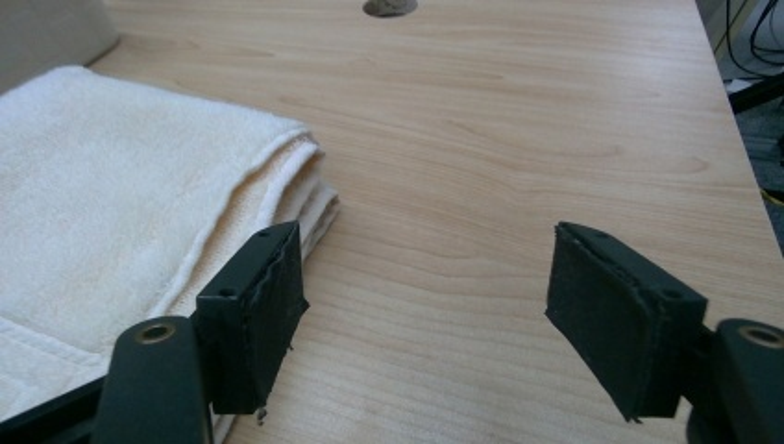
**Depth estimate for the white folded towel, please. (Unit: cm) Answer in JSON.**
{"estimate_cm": 15.4}

